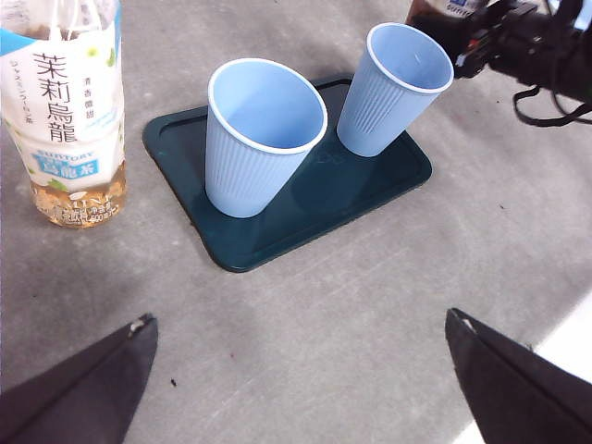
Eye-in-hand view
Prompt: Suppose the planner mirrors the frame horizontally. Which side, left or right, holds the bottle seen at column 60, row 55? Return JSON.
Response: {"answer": "right"}

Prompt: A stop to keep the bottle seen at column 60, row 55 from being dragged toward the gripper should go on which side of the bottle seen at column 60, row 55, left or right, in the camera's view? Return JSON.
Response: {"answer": "right"}

